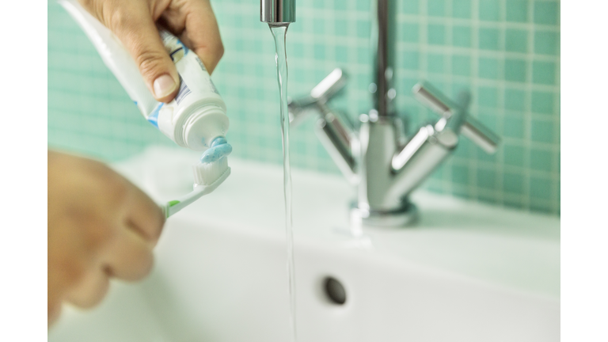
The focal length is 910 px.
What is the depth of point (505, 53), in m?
0.669
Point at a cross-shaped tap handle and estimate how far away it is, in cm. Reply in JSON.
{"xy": [457, 115], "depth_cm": 65.3}
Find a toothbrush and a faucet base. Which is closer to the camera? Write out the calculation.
Toothbrush: at (200, 184), depth: about 47.7 cm
Faucet base: at (381, 218), depth: about 69.6 cm
Compare the depths: 47.7 < 69.6
Answer: toothbrush
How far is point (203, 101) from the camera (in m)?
0.490
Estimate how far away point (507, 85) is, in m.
0.676
